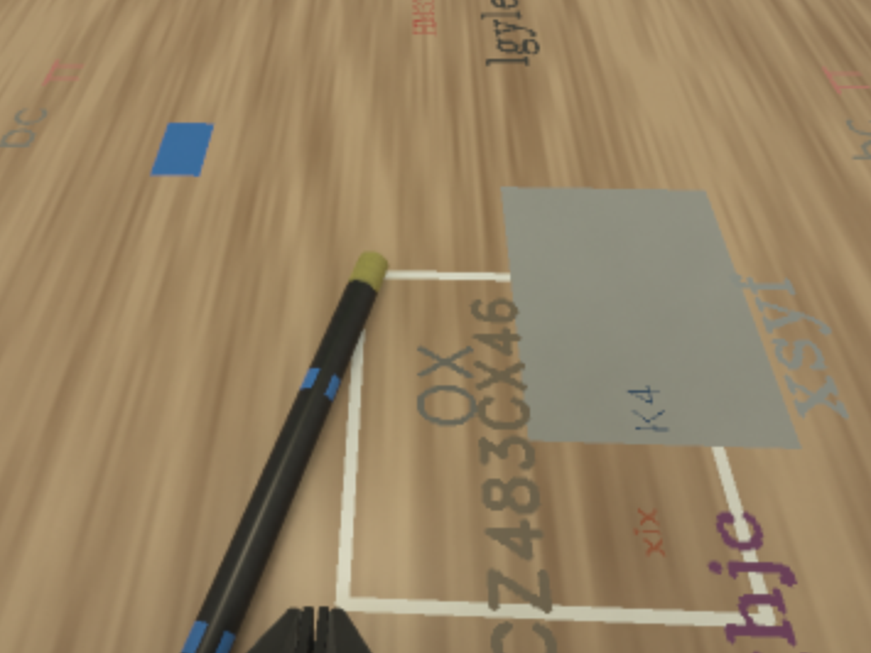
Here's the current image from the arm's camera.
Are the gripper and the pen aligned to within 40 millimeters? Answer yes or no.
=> Yes
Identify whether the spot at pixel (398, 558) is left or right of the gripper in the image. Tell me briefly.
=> From what I can see, right.
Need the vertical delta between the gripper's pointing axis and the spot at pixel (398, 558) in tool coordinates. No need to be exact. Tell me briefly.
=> Roughly 5 millimeters up.
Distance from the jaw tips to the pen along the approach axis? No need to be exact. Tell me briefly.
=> Looks like 21 millimeters.
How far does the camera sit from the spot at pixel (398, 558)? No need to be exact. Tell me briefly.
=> Close to 132 millimeters.
